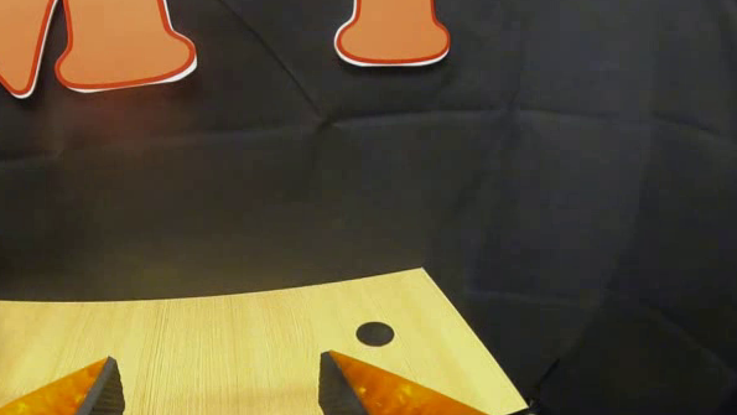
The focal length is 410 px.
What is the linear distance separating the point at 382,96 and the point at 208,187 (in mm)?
245

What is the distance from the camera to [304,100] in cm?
42.9

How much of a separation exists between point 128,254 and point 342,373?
1.423ft

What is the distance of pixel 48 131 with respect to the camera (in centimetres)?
31.2

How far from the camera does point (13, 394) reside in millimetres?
274

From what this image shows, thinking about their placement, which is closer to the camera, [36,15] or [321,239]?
[36,15]

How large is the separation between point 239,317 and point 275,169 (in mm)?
242

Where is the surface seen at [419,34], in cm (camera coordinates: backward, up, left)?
(-44.7, 23.2, -8.0)

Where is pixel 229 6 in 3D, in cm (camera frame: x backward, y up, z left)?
(-33.8, 23.2, 12.2)

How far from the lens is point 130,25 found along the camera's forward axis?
297mm

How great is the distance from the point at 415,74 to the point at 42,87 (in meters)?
0.432

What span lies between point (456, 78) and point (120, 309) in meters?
0.595

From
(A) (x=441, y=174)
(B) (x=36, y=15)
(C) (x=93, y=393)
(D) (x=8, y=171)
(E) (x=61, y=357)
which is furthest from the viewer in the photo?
(A) (x=441, y=174)

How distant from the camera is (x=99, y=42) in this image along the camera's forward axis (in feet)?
0.953

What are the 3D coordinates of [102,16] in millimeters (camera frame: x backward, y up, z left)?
(-278, 217, 238)

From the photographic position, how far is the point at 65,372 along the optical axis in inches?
13.38

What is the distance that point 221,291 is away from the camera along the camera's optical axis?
544 millimetres

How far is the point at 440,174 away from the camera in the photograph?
1.878ft

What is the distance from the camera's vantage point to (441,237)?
2.137 feet

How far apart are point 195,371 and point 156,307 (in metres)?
0.148

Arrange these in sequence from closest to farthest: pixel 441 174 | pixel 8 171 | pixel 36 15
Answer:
pixel 36 15 < pixel 8 171 < pixel 441 174

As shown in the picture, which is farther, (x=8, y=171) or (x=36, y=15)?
(x=8, y=171)

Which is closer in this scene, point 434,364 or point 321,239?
point 434,364
